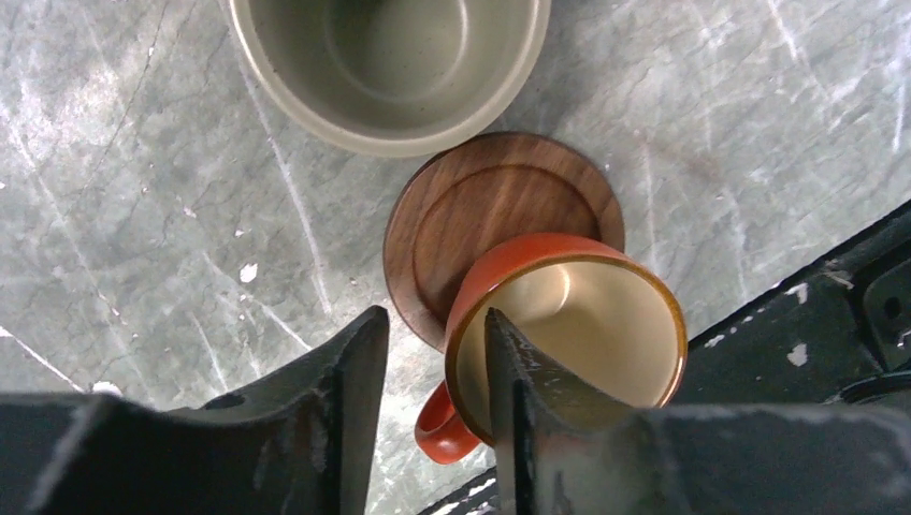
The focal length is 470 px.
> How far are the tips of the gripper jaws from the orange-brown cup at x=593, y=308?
5.4 centimeters.
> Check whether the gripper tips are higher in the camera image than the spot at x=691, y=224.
Nope.
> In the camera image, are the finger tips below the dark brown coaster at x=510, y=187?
Yep.
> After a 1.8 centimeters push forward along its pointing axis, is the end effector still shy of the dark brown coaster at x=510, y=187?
Yep.
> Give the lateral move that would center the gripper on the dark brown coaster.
2.5 centimeters to the right.
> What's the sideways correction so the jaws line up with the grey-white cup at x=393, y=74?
1.3 centimeters to the left.
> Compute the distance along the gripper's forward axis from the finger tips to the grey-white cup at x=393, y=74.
5.4 centimeters.
